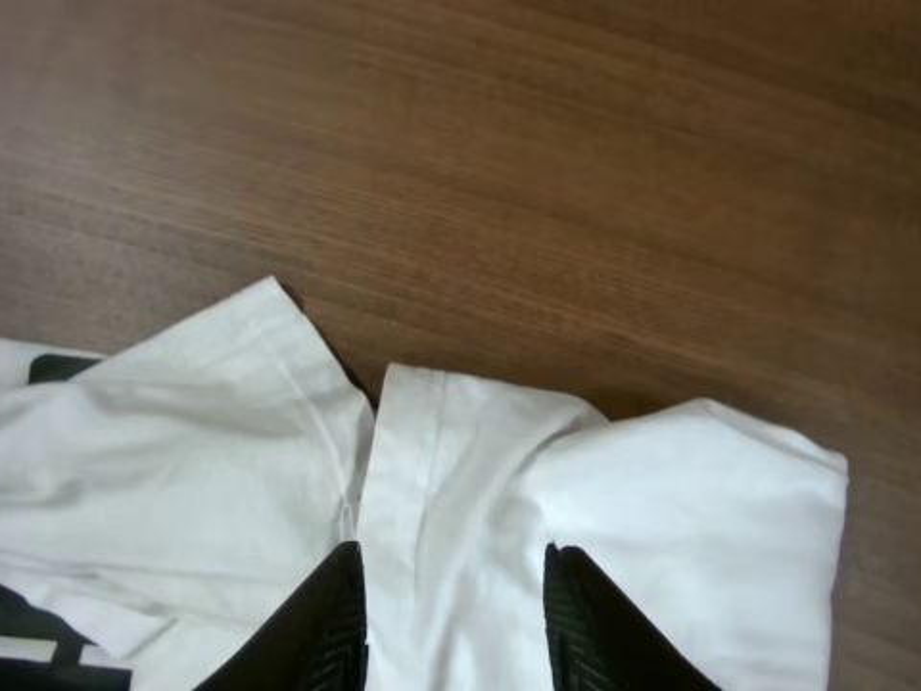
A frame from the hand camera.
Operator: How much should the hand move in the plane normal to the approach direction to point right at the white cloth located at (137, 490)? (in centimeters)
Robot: left 12.4 and down 7.3
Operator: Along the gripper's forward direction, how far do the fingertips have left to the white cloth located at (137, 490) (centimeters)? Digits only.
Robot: 11.3
